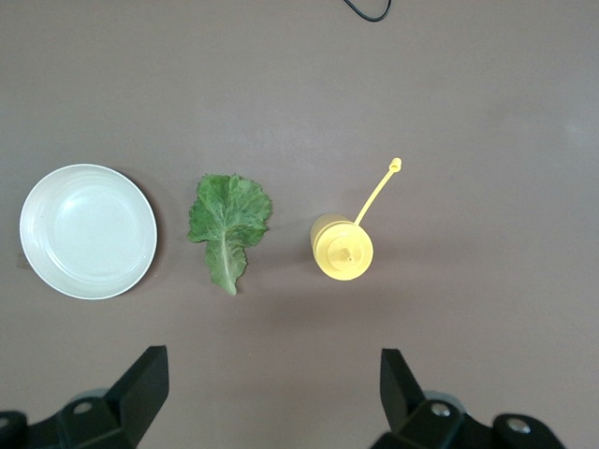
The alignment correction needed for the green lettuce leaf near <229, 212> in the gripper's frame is 3.6 in left and 1.4 in up.
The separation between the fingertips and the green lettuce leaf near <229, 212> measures 15.1 in.
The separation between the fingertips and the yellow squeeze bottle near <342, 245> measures 8.8 in.
